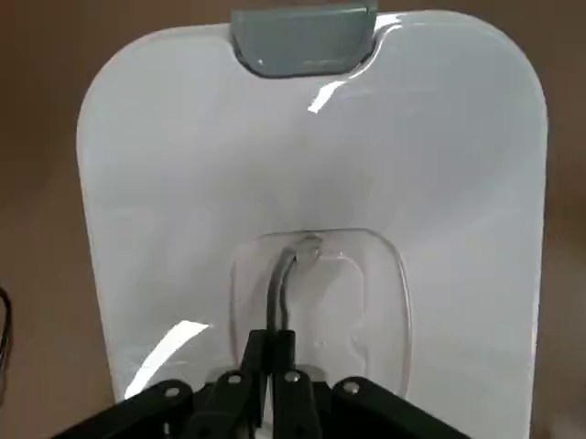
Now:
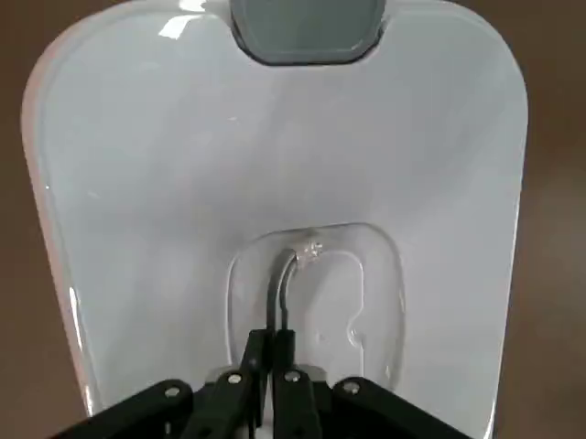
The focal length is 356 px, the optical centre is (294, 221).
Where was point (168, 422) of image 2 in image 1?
on the gripper
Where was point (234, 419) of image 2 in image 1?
on the gripper
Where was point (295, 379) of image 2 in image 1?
on the gripper
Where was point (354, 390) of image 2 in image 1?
on the gripper
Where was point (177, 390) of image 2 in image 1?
on the gripper
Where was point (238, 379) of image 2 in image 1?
on the gripper
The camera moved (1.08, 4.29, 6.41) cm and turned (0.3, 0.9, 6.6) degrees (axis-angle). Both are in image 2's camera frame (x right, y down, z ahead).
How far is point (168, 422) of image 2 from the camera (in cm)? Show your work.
In image 1: it moves with the camera, so can't triangulate
Depth by eye ≈ 9.8 cm
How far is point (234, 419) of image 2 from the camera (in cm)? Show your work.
In image 1: it moves with the camera, so can't triangulate
Depth by eye ≈ 9.3 cm
